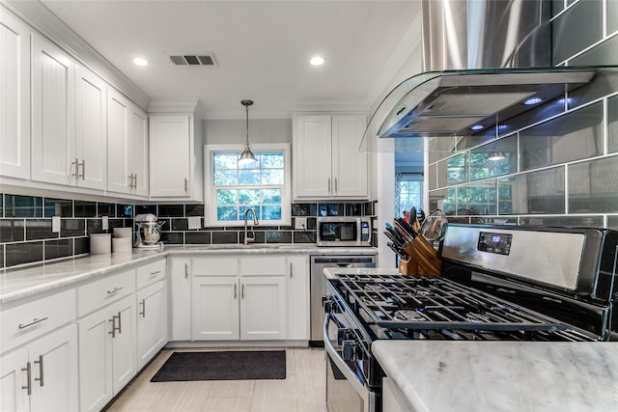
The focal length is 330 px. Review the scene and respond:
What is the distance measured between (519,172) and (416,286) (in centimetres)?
55

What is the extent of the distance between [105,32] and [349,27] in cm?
152

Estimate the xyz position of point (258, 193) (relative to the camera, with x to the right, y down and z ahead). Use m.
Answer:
(-0.58, -0.14, 3.77)

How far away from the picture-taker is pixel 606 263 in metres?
0.77

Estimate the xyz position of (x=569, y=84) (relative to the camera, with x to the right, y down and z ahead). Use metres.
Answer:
(0.73, -0.34, 0.93)

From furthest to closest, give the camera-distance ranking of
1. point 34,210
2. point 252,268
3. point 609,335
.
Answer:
point 252,268
point 34,210
point 609,335

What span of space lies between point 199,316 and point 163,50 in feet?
7.30

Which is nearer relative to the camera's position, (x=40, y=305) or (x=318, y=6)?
(x=40, y=305)

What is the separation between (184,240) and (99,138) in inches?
59.2

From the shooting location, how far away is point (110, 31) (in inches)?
81.1

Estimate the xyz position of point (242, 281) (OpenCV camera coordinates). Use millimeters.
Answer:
(-610, 694, 3059)

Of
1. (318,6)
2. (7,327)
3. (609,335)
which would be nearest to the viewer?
(609,335)

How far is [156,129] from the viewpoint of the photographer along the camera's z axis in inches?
129

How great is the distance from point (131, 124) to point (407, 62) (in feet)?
7.75

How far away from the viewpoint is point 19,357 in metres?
1.37

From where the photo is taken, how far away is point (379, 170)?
300cm

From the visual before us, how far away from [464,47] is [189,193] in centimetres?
281

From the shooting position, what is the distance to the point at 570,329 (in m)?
0.77

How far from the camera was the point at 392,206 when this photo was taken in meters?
3.01

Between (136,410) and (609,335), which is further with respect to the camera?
(136,410)

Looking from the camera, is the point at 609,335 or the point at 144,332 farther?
the point at 144,332

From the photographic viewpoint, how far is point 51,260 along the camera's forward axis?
2318 mm

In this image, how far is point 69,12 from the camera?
1.86 m
